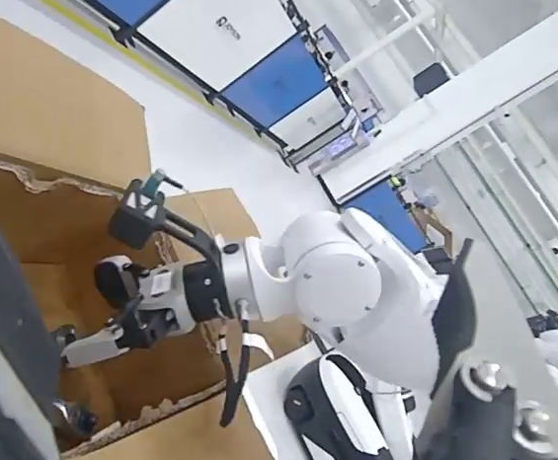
Which of point 398,132 and point 232,97 is at the front, depth-wise? -> Point 232,97
Compute the depth difference, point 279,32 minus point 310,428. [metres] -> 1.74 meters
How far is point 38,7 from where the picture was taken (metres)? -> 2.32 meters
depth of point 348,183 relative to point 214,390, how much more
[metres] -> 7.31 meters
What's the distance between point 348,183 and point 232,97 (metres)? -> 3.55 meters
